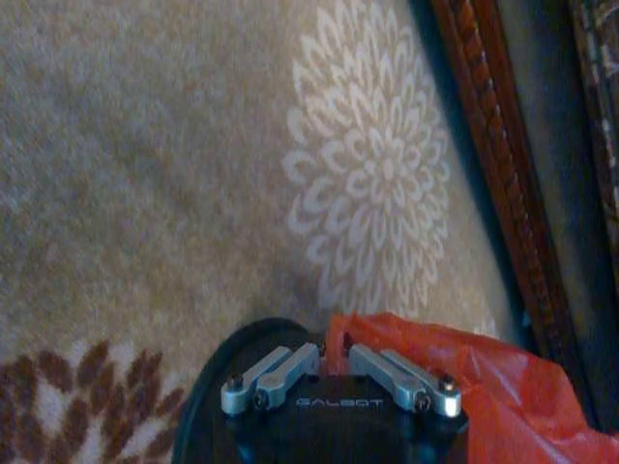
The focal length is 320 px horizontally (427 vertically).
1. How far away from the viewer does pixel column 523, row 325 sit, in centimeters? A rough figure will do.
Approximately 97cm.
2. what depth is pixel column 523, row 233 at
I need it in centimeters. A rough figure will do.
Approximately 66cm.
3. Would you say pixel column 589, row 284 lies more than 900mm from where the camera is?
Nope.
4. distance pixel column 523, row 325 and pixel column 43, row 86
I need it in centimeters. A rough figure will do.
Approximately 117cm.
